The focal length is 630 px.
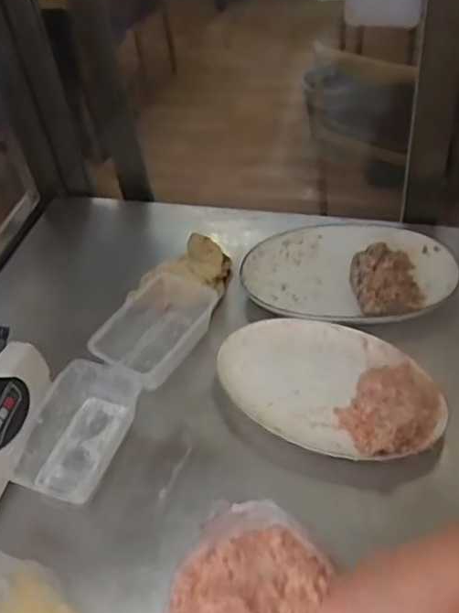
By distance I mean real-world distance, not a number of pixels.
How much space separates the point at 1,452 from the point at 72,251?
1.962 feet

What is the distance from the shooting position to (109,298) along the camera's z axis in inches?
51.21

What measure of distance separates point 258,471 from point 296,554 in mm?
150

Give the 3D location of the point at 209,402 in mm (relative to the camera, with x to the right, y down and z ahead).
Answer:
(-24, 115, 789)

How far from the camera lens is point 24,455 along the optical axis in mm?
759

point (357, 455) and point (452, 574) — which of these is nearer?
point (452, 574)

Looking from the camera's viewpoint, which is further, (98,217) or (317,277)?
(98,217)

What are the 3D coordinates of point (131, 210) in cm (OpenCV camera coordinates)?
(-18.4, -18.0, 116.4)

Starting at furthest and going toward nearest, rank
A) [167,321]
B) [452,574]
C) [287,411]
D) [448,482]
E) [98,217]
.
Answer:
[98,217], [167,321], [287,411], [448,482], [452,574]

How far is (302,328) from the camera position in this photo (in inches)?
34.17

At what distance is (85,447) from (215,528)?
229 millimetres

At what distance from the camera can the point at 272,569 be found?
61.7cm

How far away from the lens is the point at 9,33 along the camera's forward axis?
0.896 metres

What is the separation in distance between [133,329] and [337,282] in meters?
0.306

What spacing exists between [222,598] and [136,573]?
0.164 meters

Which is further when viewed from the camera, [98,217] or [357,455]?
[98,217]

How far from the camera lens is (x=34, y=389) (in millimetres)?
816

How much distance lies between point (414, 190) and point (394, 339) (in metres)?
0.327

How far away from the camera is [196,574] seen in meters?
0.612

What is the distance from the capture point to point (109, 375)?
0.831 m

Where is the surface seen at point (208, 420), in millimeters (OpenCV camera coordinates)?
(-25, 136, 782)

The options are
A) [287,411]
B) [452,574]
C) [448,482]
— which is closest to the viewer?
[452,574]

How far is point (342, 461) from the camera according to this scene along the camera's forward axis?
738 mm
